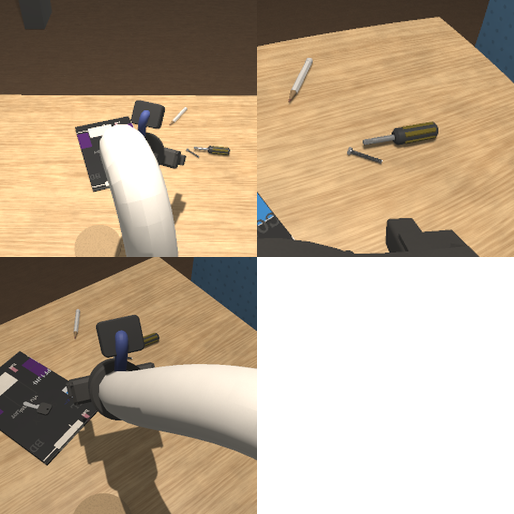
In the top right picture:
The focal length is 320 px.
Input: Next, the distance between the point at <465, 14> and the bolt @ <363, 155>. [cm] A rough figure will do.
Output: My estimate is 266 cm.
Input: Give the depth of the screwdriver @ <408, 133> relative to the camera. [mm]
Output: 346 mm.
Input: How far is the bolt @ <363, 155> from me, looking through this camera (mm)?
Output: Roughly 334 mm from the viewpoint.
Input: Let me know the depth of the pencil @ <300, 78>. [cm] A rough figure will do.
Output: Somewhere near 39 cm.
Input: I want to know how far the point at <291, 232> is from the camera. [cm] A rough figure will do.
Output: Around 27 cm.
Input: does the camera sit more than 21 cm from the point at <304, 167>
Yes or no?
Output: Yes.
